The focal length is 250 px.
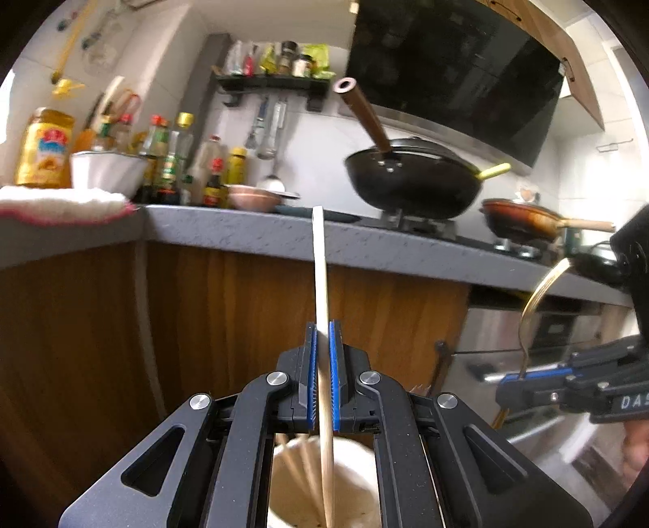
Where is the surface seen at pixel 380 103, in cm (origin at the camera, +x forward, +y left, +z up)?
(69.6, -18.7, 55.4)

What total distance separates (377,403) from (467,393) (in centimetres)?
40.8

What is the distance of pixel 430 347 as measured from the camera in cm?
32.5

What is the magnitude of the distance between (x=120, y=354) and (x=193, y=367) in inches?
4.53

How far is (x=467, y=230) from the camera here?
0.883 meters

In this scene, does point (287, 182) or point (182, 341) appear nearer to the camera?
point (182, 341)

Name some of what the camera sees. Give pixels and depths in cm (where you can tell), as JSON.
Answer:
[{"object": "white ceramic holder", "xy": [356, 479], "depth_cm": 12.2}, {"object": "black wok", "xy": [413, 183], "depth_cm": 45.1}, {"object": "pale wooden chopstick", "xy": [319, 268]}]

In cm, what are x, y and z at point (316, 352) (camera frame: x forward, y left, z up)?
(10.0, 0.4, -3.5)

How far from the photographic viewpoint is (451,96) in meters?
0.655

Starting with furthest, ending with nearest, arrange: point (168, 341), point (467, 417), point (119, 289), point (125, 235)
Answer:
point (168, 341) > point (119, 289) > point (125, 235) > point (467, 417)

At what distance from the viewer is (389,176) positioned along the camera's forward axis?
462 millimetres

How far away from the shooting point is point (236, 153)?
2.352 ft

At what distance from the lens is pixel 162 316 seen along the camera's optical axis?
298 millimetres

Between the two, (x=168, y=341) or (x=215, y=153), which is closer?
(x=168, y=341)

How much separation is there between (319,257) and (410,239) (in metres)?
0.161

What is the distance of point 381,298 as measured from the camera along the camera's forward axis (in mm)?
307

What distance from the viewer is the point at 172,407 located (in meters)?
0.329

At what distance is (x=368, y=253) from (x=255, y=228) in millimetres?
124
